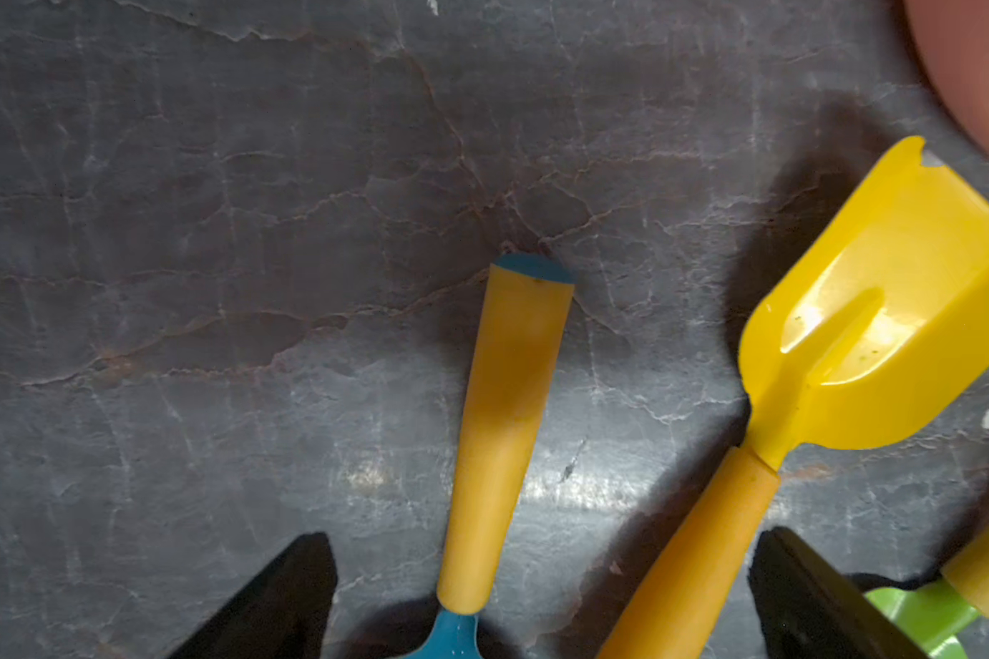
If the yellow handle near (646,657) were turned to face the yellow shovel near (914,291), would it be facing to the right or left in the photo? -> right
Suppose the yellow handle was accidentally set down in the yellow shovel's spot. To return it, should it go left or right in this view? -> left
